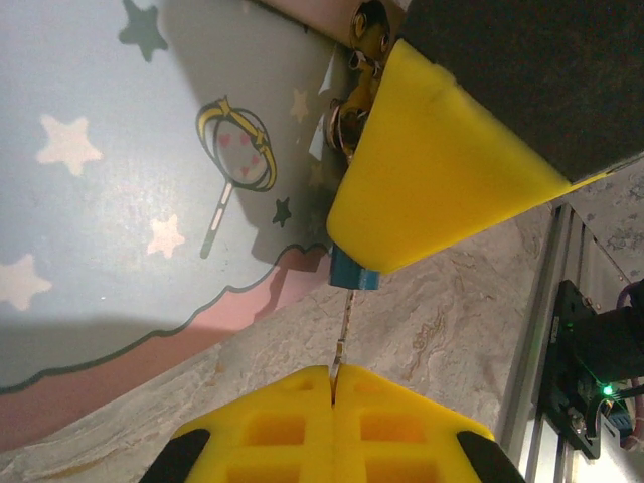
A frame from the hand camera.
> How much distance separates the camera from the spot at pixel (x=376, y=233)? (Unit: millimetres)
81 mm
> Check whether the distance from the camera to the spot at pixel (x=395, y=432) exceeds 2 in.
yes
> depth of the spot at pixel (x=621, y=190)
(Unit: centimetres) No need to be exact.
58 cm
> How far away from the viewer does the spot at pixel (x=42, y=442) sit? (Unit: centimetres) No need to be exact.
14 cm
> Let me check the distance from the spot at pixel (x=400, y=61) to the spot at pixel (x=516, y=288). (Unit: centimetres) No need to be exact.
39 cm
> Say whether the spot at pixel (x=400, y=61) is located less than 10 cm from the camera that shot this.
yes
